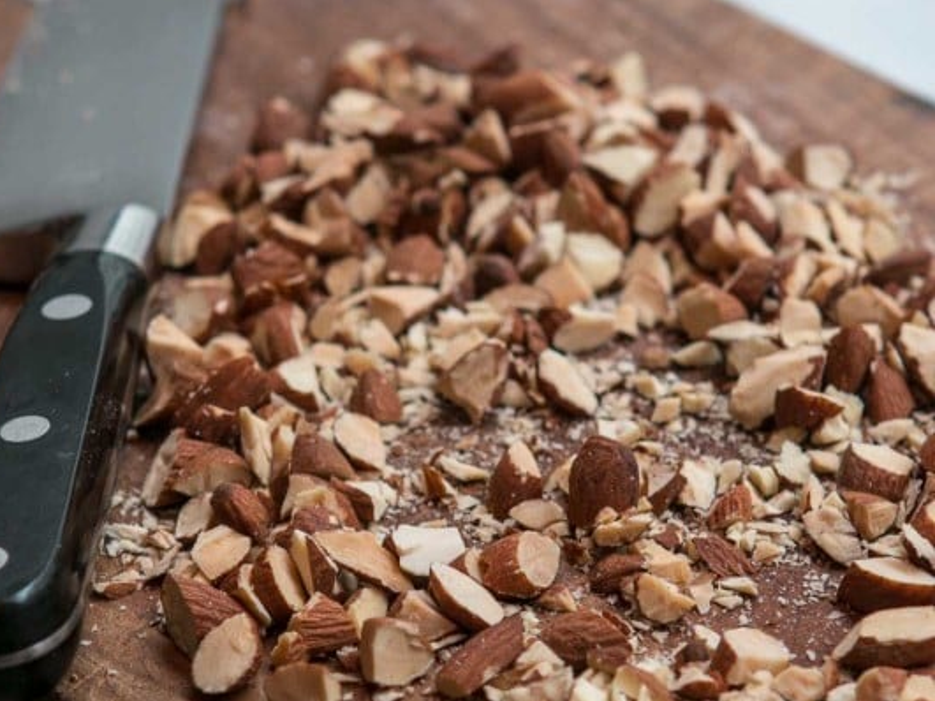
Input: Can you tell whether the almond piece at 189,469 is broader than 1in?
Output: No.
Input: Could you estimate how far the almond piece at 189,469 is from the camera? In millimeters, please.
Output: About 507mm.
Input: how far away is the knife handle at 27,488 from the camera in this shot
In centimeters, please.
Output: About 47.1cm.
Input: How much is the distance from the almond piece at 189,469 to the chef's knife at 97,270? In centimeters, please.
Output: About 4.5cm.
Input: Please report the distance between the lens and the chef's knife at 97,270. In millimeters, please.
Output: About 530mm.
